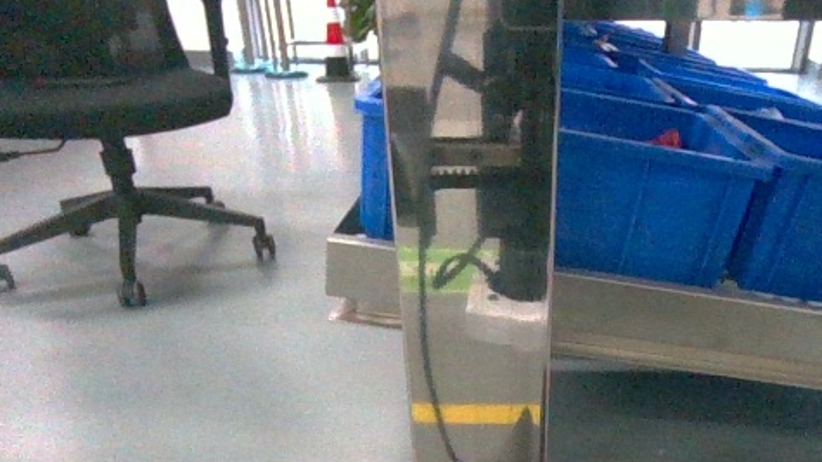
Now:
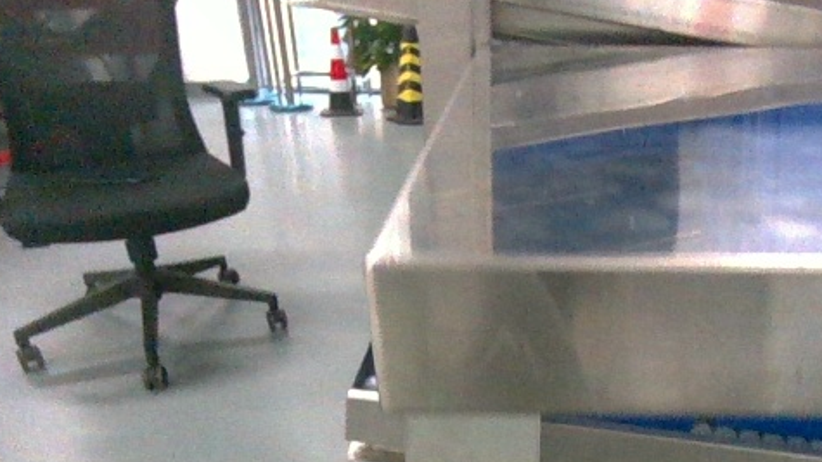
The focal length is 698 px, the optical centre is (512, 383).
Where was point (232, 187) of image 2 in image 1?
[215, 91]
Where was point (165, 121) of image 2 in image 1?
[145, 33]
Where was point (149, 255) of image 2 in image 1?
[127, 167]
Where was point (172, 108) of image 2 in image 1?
[151, 17]
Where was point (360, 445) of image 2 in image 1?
[346, 303]
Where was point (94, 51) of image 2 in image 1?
out of view
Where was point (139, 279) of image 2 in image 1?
[117, 197]
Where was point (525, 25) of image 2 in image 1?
out of view
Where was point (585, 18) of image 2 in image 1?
out of view
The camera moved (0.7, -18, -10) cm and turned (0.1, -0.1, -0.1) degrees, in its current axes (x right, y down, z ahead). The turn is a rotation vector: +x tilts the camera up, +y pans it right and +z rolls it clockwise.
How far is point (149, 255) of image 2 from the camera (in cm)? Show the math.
In image 1: (127, 167)
Lens distortion: small
Without the rotation = (127, 167) rotated by (-0.1, 0.1, 0.1) degrees = (129, 168)
Shift in y = 168 - 255 = -87 px
Pixels from centre = 168 - 383 = -215 px
Depth = (focal length · move down - pixels from centre · move ahead) / shift = (698 · (-18) - (-215) · (-10)) / (-87) = (-12564 - 2150) / (-87) = -14714 / (-87) = 169.1 cm
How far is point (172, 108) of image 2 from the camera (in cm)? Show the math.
In image 1: (151, 17)
Lens distortion: small
Without the rotation = (151, 17) rotated by (-0.1, 0.1, 0.1) degrees = (154, 18)
Shift in y = 18 - 108 = -90 px
Pixels from centre = 18 - 383 = -365 px
Depth = (focal length · move down - pixels from centre · move ahead) / shift = (698 · (-18) - (-365) · (-10)) / (-90) = (-12564 - 3650) / (-90) = -16214 / (-90) = 180.2 cm
